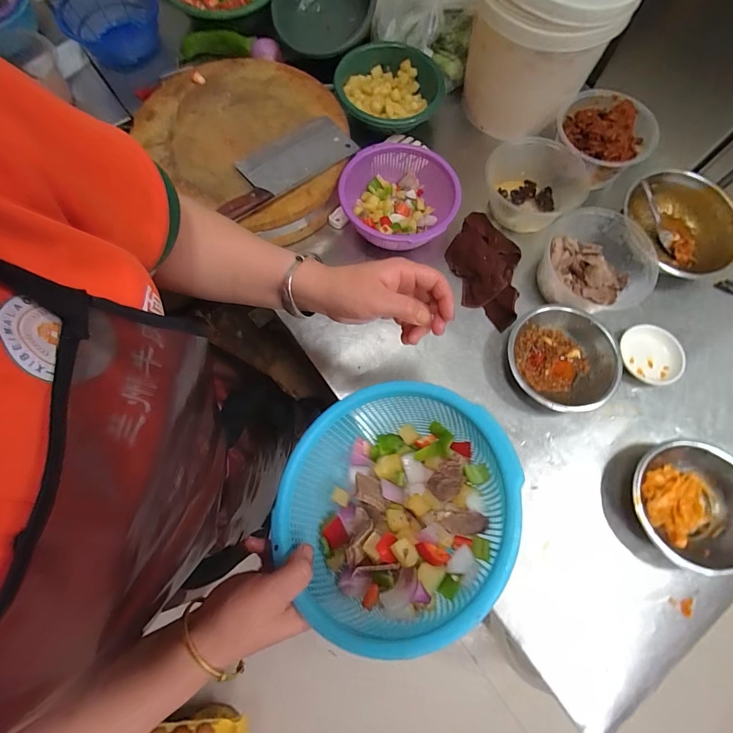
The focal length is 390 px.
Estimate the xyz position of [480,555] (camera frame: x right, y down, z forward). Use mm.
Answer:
(89, 147, 303)

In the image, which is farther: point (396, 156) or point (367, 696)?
point (367, 696)

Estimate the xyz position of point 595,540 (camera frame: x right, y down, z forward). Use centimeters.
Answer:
(31.5, 23.9, 53.4)

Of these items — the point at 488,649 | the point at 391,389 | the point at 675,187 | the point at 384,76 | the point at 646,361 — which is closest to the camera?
the point at 391,389

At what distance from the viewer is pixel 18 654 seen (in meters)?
0.17

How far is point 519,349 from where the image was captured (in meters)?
0.62

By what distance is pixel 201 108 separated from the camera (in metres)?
0.69

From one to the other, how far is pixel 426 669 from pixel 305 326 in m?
1.17

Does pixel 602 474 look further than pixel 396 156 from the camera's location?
No

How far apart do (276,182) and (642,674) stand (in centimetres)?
85.7

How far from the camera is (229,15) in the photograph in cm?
79.0

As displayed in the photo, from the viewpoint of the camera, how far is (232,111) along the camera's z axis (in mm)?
690

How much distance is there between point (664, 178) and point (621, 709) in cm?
80.0

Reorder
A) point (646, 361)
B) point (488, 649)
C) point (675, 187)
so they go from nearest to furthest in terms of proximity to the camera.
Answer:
point (646, 361) < point (675, 187) < point (488, 649)

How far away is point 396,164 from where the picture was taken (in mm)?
724

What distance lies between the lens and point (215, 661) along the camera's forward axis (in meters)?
0.27

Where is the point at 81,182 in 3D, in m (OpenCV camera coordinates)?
(-0.164, -0.106, 0.223)

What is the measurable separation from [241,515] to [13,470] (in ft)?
1.03

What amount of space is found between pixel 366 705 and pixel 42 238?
4.809 feet

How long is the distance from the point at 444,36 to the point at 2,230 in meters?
0.87

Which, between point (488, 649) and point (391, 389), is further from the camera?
point (488, 649)

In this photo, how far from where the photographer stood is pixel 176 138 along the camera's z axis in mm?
664

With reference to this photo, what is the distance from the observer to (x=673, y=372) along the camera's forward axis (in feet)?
1.99
